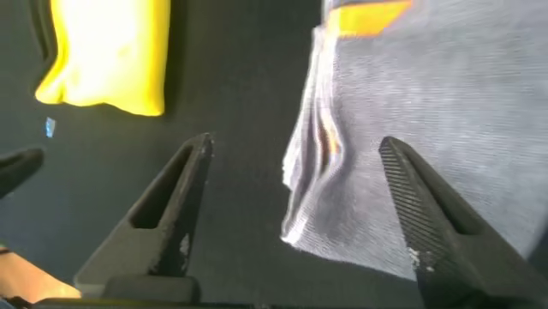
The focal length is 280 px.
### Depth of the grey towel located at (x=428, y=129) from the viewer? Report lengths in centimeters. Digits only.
17.6

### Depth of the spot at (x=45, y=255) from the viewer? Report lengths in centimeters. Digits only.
41.4

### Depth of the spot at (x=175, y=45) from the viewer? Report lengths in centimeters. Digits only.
28.1

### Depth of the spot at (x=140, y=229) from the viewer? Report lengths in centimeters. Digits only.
7.8

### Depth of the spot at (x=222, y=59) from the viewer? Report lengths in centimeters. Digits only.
26.4

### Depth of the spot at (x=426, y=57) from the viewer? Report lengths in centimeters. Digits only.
17.2

